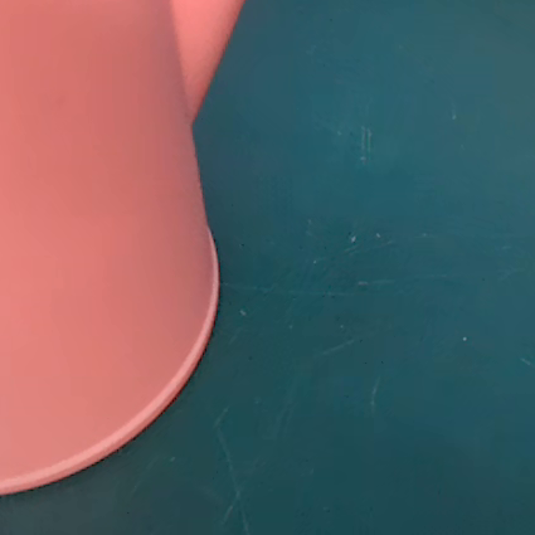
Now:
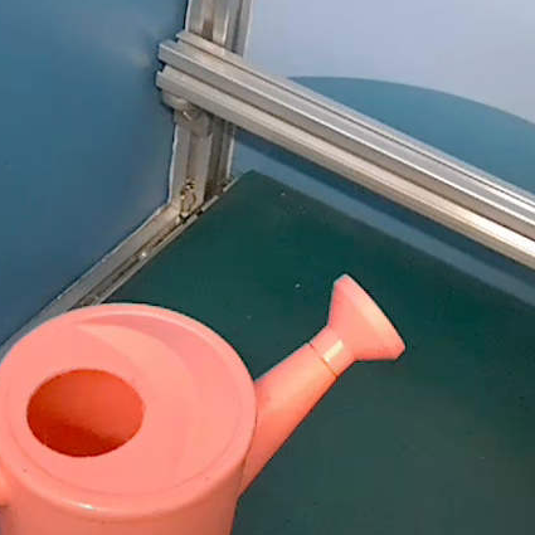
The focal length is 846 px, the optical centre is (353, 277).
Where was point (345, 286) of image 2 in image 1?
out of view
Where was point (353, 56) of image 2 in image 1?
out of view
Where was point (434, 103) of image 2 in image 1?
out of view
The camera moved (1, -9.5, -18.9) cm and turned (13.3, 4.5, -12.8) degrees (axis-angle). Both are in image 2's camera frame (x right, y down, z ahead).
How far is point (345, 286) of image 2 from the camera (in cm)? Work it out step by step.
Match in image 1: out of view, so can't triangulate
Estimated depth ≈ 36.5 cm
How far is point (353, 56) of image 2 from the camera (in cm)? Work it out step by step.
Match in image 1: out of view, so can't triangulate
Estimated depth ≈ 54.8 cm
